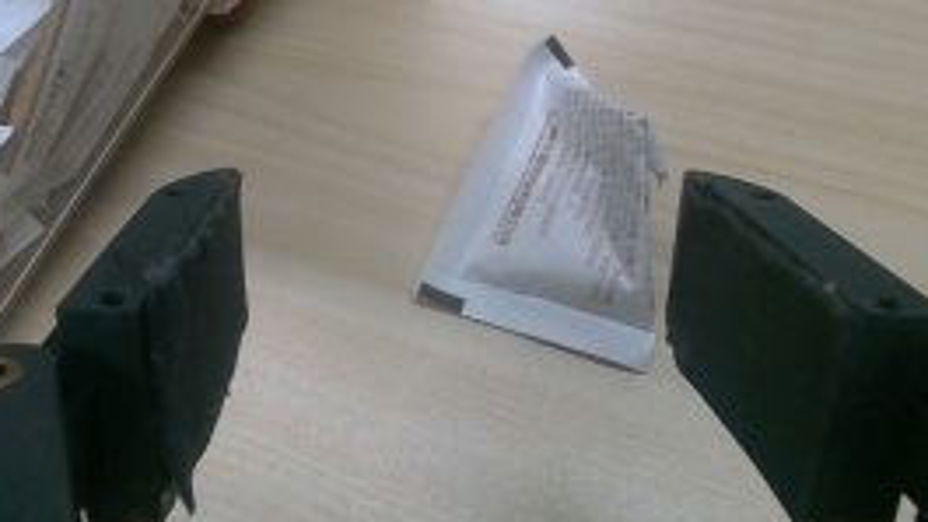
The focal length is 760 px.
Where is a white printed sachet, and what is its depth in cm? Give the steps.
Location: (541, 257)
Edges: (531, 333), (606, 100)
Size in pixels = √((606 - 531)² + (333 - 100)²) = 245 px
Physical size ≈ 5.1 cm
Depth = focal length · physical size / size in pixels = 760 · 5.1 / 245 = 15.8 cm
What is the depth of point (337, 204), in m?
0.177
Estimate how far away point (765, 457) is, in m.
0.077
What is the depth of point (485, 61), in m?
0.205
